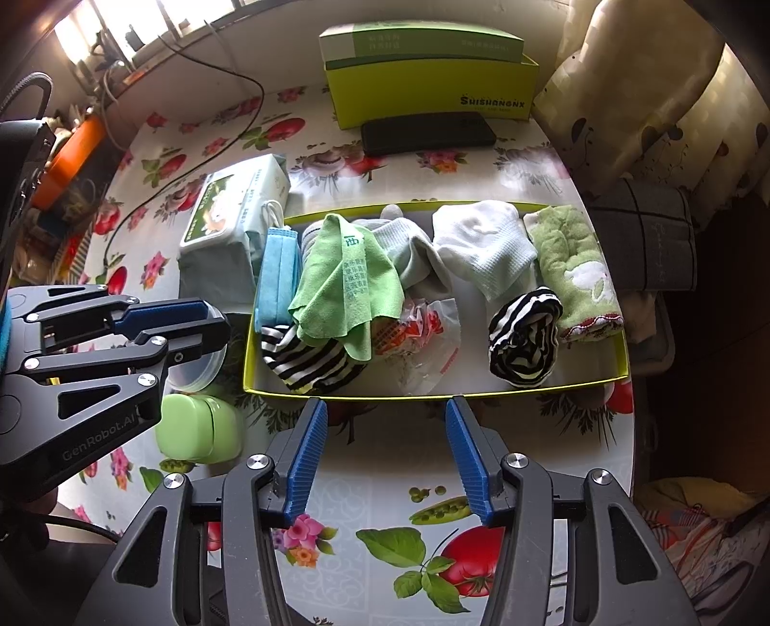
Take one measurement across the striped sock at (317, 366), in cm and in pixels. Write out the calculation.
Actual size ≈ 7.1 cm
Endpoints: (261, 344), (352, 380)
Size in the image = sqrt((352 - 261)^2 + (380 - 344)^2) = 98 px
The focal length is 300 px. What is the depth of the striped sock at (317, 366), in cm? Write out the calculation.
Distance from the camera = focal length * actual size / size in the image = 300 * 7.1 / 98 = 21.7 cm
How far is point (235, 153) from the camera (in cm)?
35.8
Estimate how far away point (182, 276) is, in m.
0.222
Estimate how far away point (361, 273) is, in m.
0.176
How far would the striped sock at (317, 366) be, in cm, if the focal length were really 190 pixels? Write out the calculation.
Distance from the camera = focal length * actual size / size in the image = 190 * 7.1 / 98 = 13.8 cm
